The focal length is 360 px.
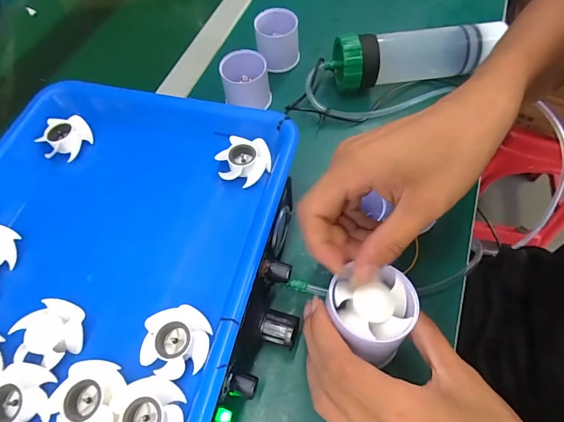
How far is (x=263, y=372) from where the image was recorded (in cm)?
29.3

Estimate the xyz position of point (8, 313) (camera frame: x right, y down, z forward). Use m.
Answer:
(-0.198, 0.074, 0.260)

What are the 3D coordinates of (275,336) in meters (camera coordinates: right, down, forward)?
(-0.005, 0.095, 0.270)

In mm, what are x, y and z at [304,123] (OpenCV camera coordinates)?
(26, -100, 411)

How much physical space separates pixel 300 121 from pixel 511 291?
0.979 feet

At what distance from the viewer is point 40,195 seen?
1.016 feet

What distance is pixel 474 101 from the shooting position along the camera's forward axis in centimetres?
20.7

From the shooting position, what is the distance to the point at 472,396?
19.2 cm

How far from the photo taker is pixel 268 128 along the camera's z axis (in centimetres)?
30.6

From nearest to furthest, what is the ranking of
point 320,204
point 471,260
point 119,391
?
point 320,204, point 119,391, point 471,260

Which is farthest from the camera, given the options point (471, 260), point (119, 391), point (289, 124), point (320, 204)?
point (471, 260)

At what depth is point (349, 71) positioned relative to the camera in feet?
1.295

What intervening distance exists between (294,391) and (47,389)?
171 mm

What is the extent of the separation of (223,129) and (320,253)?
0.535 ft

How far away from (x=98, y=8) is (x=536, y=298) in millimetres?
987

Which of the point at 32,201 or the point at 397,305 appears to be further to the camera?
the point at 32,201

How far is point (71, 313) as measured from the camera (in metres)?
0.250

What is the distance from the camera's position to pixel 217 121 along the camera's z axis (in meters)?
0.314

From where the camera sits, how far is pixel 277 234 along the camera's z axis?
310 millimetres

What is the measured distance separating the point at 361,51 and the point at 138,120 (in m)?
0.241

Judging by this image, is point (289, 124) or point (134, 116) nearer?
point (289, 124)

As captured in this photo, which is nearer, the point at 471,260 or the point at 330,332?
the point at 330,332

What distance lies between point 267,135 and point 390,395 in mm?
214
